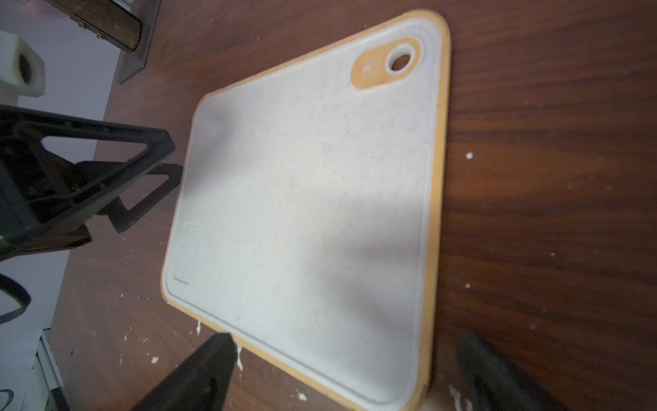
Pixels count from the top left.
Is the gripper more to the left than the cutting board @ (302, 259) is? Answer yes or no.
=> No
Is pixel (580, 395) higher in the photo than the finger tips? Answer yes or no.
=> No.
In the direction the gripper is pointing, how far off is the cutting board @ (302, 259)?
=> About 2.1 inches, forward only.
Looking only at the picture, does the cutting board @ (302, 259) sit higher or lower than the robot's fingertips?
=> The cutting board @ (302, 259) is higher in the picture.
